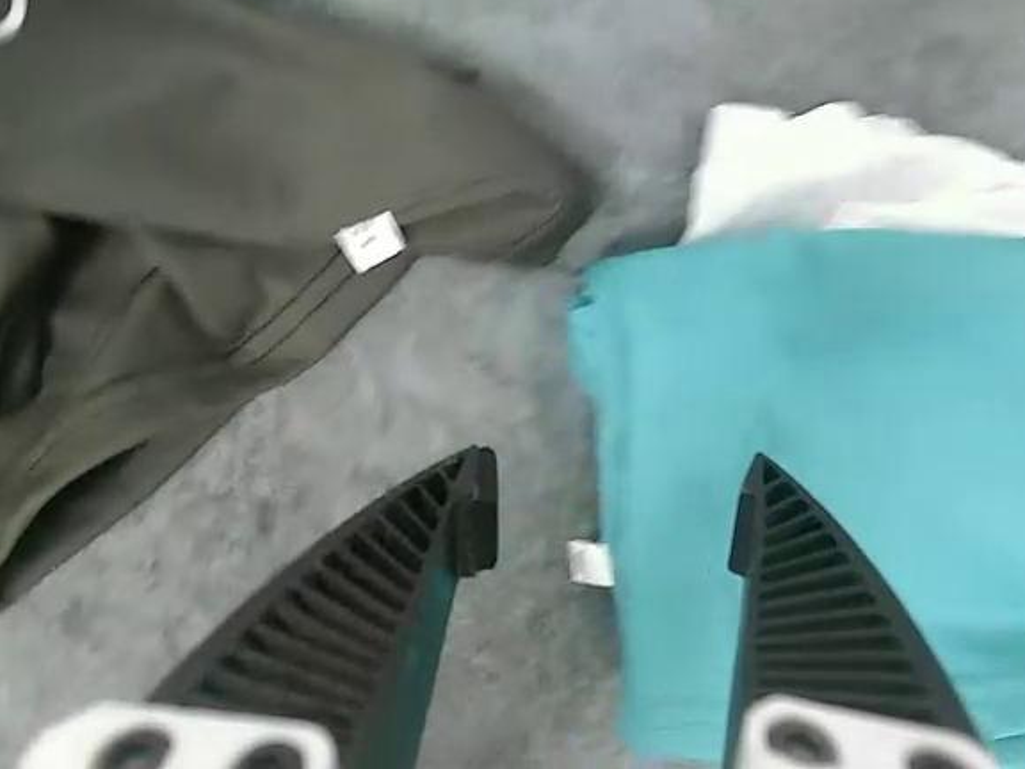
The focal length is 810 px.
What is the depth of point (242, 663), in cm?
8.4
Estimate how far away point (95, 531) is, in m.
0.251
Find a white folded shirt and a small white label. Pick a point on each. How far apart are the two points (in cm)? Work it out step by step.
White folded shirt: at (824, 162), depth ≈ 25.0 cm
Small white label: at (371, 242), depth ≈ 24.1 cm
Gap in the image plane ≈ 14.1 cm
Depth gap = 25.0 - 24.1 = 0.9 cm
Straight-line distance = √(gap in the image plane² + depth gap²) = √(14.1² + 0.9²) = 14.1 cm
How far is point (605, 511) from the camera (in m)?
0.241
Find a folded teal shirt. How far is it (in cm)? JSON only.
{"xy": [860, 447], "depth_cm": 24.0}
